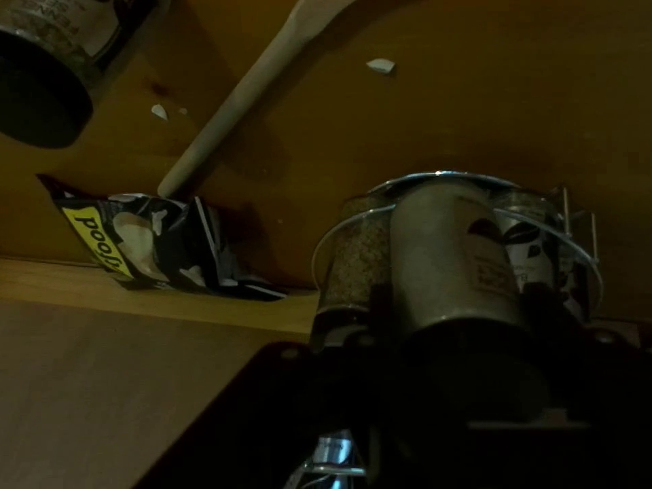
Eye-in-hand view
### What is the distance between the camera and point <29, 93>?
19 cm

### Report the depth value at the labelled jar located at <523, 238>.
22 cm

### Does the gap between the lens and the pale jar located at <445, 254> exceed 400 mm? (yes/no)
no

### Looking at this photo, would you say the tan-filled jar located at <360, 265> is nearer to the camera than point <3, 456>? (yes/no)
yes

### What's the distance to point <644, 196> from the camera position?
26 cm

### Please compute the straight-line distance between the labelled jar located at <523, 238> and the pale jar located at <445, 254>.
8 cm

